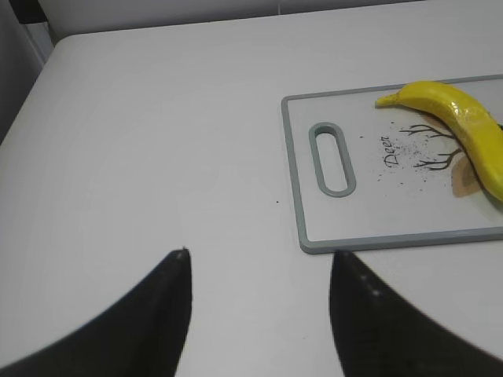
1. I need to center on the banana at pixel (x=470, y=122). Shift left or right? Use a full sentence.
To grasp the banana at pixel (x=470, y=122), the jaws have to slide right.
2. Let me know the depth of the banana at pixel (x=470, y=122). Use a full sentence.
Measured from the camera, the banana at pixel (x=470, y=122) is 16.2in away.
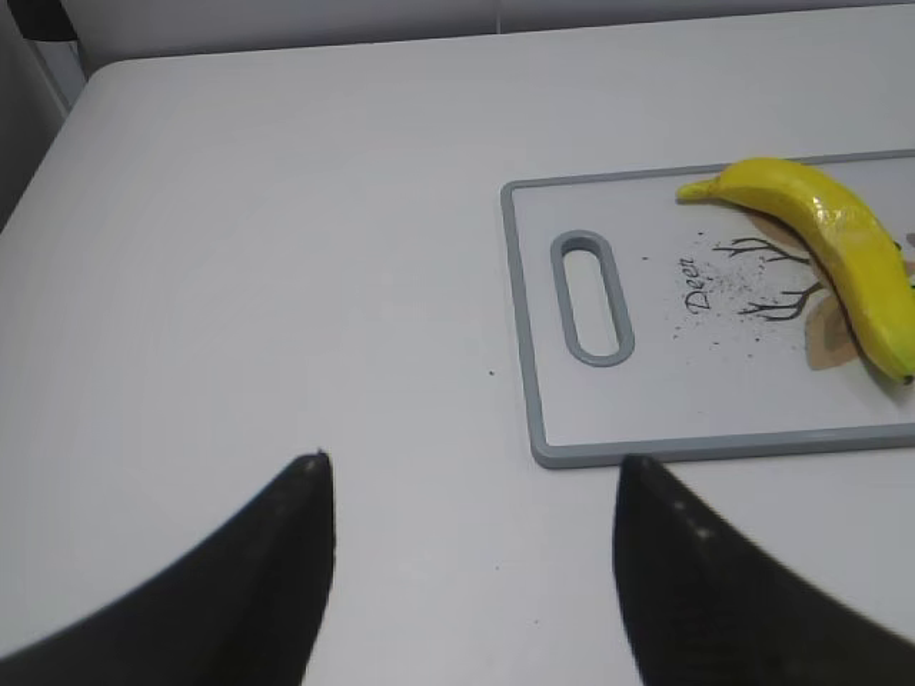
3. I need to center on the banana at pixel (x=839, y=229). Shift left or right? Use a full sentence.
To grasp the banana at pixel (x=839, y=229), the jaws have to slide right.
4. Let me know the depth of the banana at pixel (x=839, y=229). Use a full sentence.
Measured from the camera, the banana at pixel (x=839, y=229) is 16.5in away.
